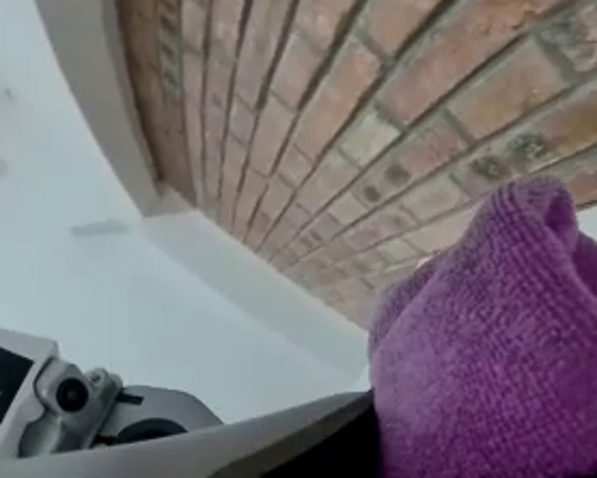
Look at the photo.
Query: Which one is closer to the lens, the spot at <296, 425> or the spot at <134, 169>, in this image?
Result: the spot at <296, 425>
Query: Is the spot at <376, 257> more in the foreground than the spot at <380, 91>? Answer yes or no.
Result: no
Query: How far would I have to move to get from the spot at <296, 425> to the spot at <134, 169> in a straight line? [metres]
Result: approximately 1.045 m
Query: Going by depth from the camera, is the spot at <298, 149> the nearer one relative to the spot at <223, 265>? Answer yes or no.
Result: yes
